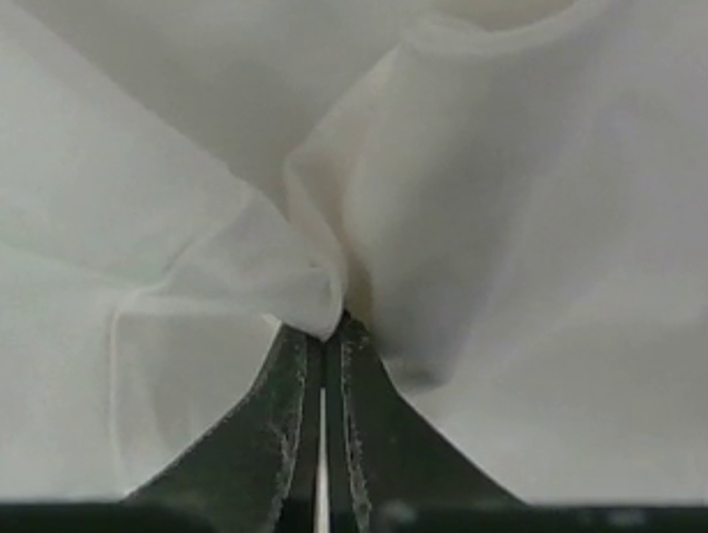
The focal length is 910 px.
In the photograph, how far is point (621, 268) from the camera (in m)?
0.17

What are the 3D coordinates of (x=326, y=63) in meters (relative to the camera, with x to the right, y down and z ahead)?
(-0.004, -0.031, 0.137)

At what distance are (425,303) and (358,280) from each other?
14mm

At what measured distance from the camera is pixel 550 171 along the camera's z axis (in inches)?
6.01

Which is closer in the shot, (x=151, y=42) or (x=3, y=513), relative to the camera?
(x=3, y=513)

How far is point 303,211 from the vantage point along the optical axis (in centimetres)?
14.9

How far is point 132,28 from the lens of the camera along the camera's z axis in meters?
0.13

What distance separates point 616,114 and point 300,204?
55 mm

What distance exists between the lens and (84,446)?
0.548 feet

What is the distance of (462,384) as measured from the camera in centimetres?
17.4

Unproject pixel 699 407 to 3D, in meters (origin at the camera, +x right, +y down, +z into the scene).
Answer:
(0.072, 0.029, 0.190)

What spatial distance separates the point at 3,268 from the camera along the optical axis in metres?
0.15

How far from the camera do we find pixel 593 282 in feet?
0.56

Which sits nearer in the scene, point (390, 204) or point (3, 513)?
point (3, 513)

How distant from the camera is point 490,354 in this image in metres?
0.17

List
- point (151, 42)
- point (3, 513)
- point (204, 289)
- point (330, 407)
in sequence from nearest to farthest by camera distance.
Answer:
point (3, 513)
point (330, 407)
point (151, 42)
point (204, 289)

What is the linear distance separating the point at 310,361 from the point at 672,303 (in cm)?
9.0

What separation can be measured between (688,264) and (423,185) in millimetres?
62

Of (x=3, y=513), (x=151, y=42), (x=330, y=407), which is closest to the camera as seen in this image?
(x=3, y=513)

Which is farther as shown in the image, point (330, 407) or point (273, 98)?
point (273, 98)

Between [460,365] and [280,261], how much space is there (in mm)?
45

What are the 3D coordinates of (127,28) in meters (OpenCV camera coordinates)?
(-0.032, -0.034, 0.127)

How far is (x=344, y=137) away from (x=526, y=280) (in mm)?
44
